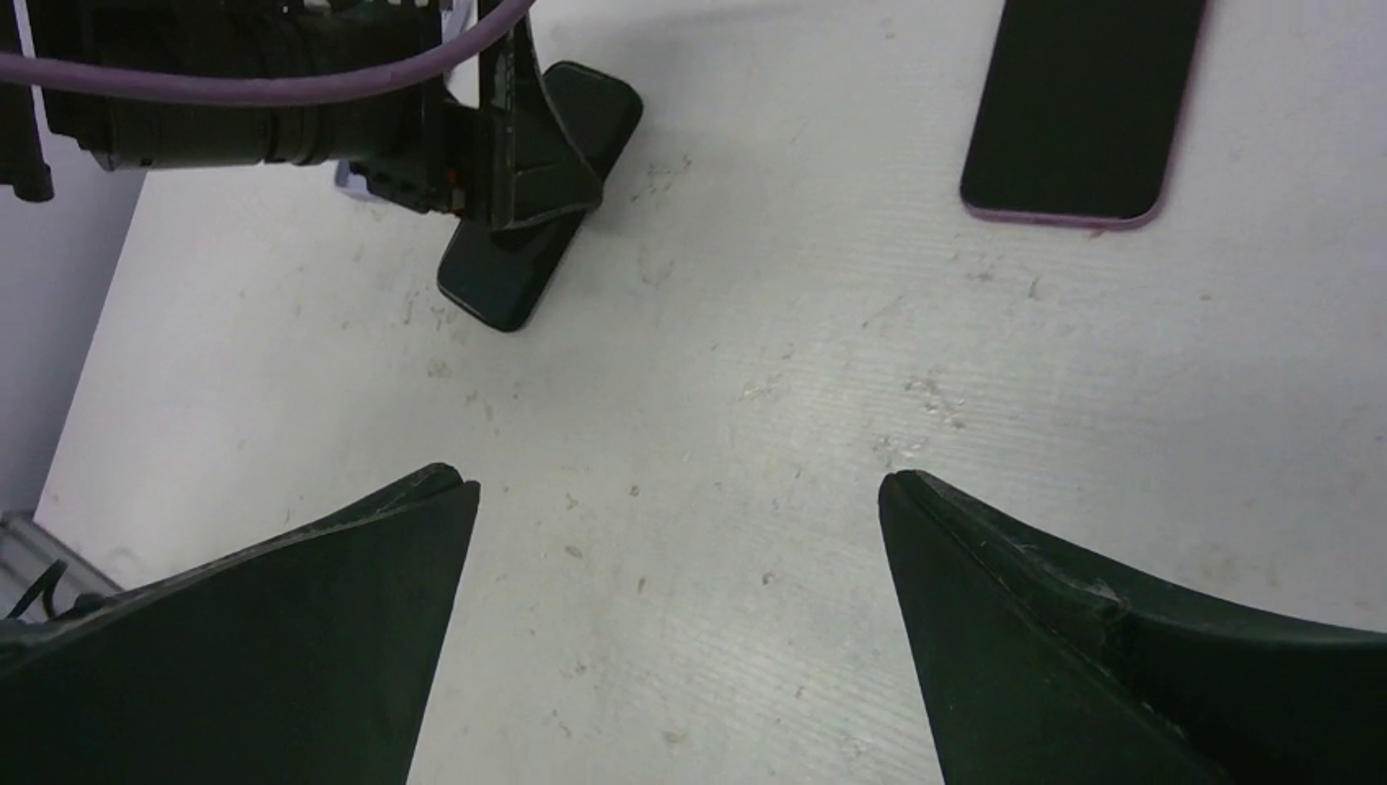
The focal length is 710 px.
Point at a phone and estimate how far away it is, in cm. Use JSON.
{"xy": [1077, 126], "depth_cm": 26.7}
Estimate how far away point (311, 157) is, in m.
0.279
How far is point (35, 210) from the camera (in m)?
0.635
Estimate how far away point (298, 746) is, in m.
0.084
